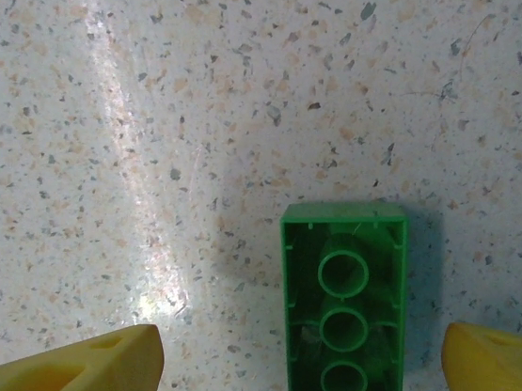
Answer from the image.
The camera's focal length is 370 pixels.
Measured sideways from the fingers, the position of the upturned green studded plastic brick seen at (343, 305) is 1 centimeter right.
